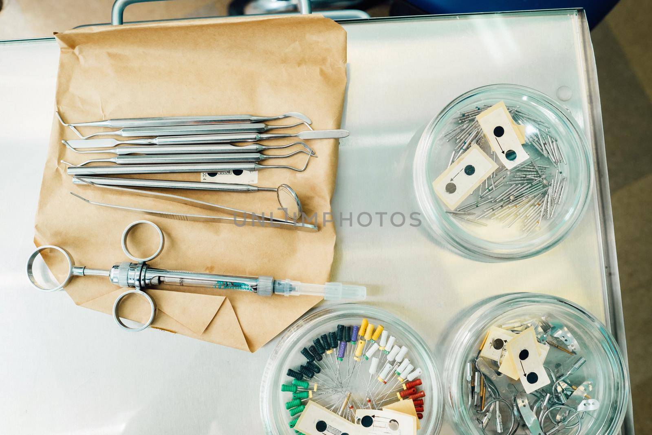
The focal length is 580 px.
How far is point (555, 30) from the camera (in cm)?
36.3
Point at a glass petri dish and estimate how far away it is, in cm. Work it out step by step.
Location: (503, 212)
Endpoints: (424, 216), (585, 138)
Apparent span = √((585 − 424)² + (216 − 138)²) = 179 px
True span ≈ 10.8 cm
Depth = focal length × true span ÷ apparent span = 580 × 10.8 ÷ 179 = 35.0 cm
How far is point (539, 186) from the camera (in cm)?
35.4
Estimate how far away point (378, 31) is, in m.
0.362
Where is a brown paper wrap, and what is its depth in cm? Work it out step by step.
Location: (201, 89)
Endpoints: (186, 334), (212, 20)
Apparent span = √((212 − 186)² + (334 − 20)²) = 315 px
True span ≈ 19.1 cm
Depth = focal length × true span ÷ apparent span = 580 × 19.1 ÷ 315 = 35.2 cm
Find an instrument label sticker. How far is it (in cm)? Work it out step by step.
Location: (528, 361)
Endpoints: (520, 333), (536, 389)
Apparent span = √((536 − 520)² + (389 − 333)²) = 58 px
True span ≈ 3.4 cm
Depth = focal length × true span ÷ apparent span = 580 × 3.4 ÷ 58 = 34.0 cm
